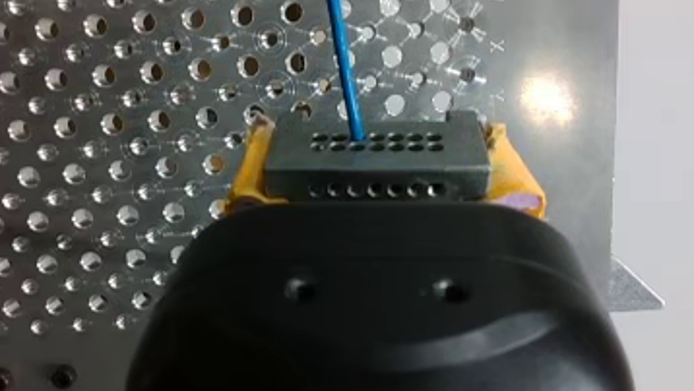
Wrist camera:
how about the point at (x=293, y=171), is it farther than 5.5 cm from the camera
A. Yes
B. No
A.
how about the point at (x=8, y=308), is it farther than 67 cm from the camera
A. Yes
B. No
B.
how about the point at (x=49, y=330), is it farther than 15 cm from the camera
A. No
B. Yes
B.
